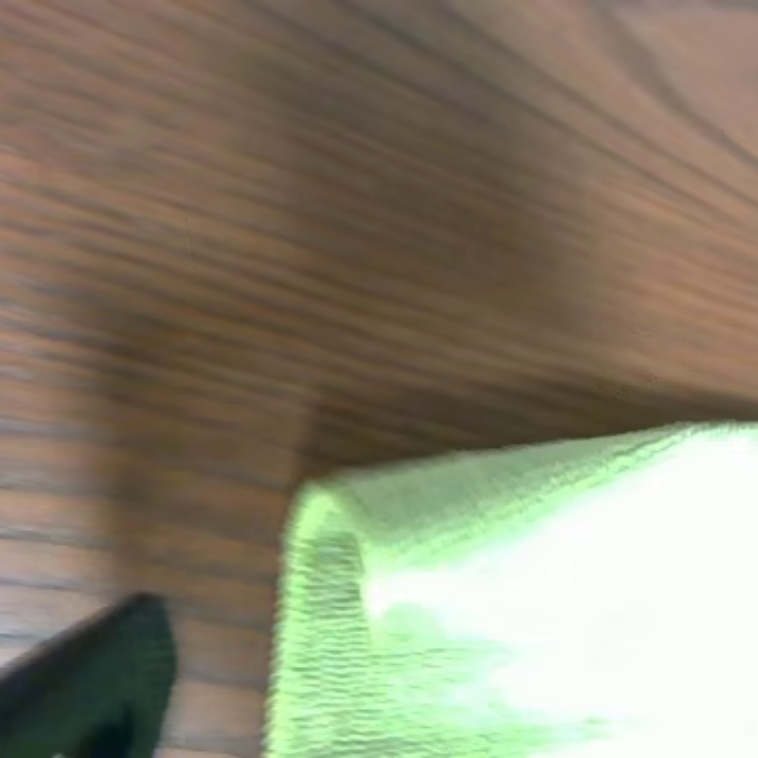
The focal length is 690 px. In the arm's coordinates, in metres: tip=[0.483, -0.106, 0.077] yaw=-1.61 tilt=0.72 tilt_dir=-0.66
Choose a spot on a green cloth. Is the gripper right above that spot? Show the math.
Green cloth: pixel (531, 588)
Where the gripper would land: (299, 548)
Error right in the image: about 0.069 m
Error up in the image: about -0.015 m
Image right, in the arm's axes = (cos(yaw), sin(yaw)) = (cos(-1.61), sin(-1.61)) = (-0.039, -0.999)
Image up, in the arm's axes = (-sin(yaw), cos(yaw)) = (0.999, -0.039)
Move = error right * image right + error up * image up = 0.069 * (-0.039, -0.999) + (-0.015) * (0.999, -0.039) = (-0.018, -0.068) m
New position = tip + move = (0.483, -0.106) + (-0.018, -0.068) = (0.465, -0.174) m
Distance to move = sqrt((-0.018)^2 + (-0.068)^2) = 0.070 m
Lined up (within 0.02 m)? 0.070 >= 0.02, so no
